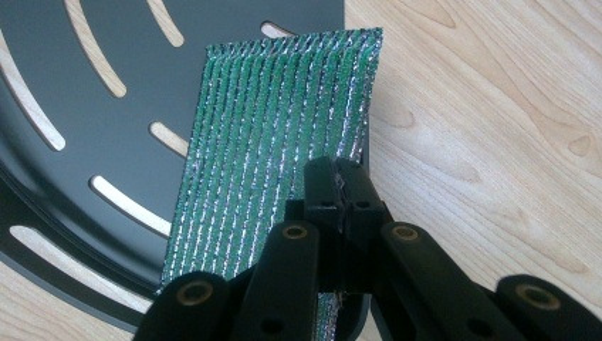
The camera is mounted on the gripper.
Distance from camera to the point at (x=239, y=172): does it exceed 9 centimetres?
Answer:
yes
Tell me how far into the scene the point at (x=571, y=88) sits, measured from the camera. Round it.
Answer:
Roughly 19 centimetres.
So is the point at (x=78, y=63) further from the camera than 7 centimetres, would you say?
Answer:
yes
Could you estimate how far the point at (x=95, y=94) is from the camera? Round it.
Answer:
Approximately 16 centimetres.
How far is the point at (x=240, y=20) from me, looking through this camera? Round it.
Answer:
It's roughly 17 centimetres from the lens.
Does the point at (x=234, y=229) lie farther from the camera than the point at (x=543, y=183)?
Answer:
no
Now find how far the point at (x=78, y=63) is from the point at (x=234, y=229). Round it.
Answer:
They're about 12 centimetres apart.
